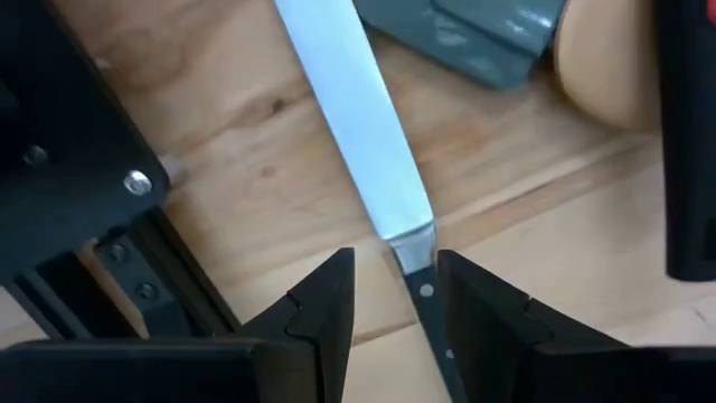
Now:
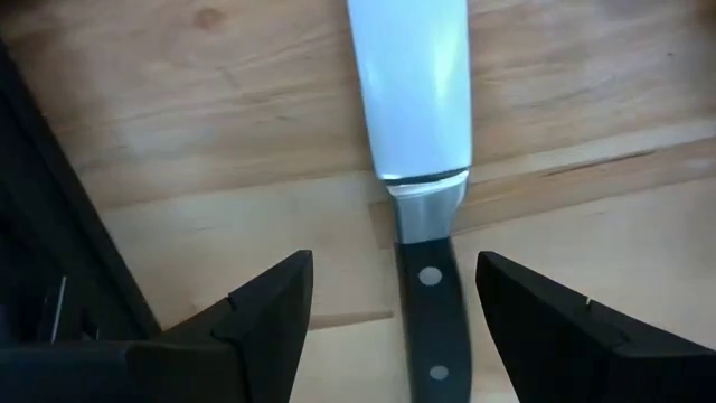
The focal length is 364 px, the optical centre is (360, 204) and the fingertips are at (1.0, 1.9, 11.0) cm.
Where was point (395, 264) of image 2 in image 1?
[406, 287]
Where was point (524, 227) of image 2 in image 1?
[481, 249]
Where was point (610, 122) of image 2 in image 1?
[516, 172]
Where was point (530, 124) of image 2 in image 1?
[466, 185]
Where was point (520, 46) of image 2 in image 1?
[446, 144]
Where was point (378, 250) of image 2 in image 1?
[394, 280]
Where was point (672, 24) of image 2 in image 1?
[532, 112]
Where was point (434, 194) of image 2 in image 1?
[417, 240]
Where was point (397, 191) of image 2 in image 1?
[394, 243]
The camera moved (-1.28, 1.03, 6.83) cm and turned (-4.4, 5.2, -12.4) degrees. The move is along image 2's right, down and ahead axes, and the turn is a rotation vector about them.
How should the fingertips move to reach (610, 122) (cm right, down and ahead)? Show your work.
Same point in image 1: (516, 172)
Lens distortion: small
With the camera's turn undone = (516, 172) rotated by (4.4, -5.2, 12.4) degrees = (485, 175)
Disparity in x = 485 - 610 = -125 px
Pixels from centre = 485 - 360 = 125 px
Depth = (focal length * move right - pixels from centre * move ahead) / disparity = (364 * (-1.28) - 125 * 6.83) / (-125) = (-465.92 - 853.75) / (-125) = -1319.67 / (-125) = 10.6 cm
Right of the camera = (x - centre x) * depth / focal length = (610 - 360) * 10.6 / 364 = 7.3 cm
Down from the camera = (y - centre y) * depth / focal length = (122 - 204) * 10.6 / 364 = -2.4 cm
Offset = (right, down, depth) - fingertips = (7.3, -2.4, 10.6) - (1.0, 1.9, 11.0) = (6.3, -4.3, -0.4) cm
Would closing now pinch that exact spot? no
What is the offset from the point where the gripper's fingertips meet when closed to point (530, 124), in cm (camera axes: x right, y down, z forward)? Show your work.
Same point in image 1: (466, 185)
Lens distortion: small
With the camera's turn undone = (466, 185) rotated by (4.4, -5.2, 12.4) degrees = (436, 177)
Disparity in x = 436 - 530 = -94 px
Pixels from centre = 436 - 360 = 76 px
Depth = (focal length * move right - pixels from centre * move ahead) / disparity = (364 * (-1.28) - 76 * 6.83) / (-94) = (-465.92 - 519.08) / (-94) = -985 / (-94) = 10.5 cm
Right of the camera = (x - centre x) * depth / focal length = (530 - 360) * 10.5 / 364 = 4.9 cm
Down from the camera = (y - centre y) * depth / focal length = (124 - 204) * 10.5 / 364 = -2.3 cm
Offset = (right, down, depth) - fingertips = (4.9, -2.3, 10.5) - (1.0, 1.9, 11.0) = (3.9, -4.2, -0.5) cm
Would closing now pinch that exact spot? no
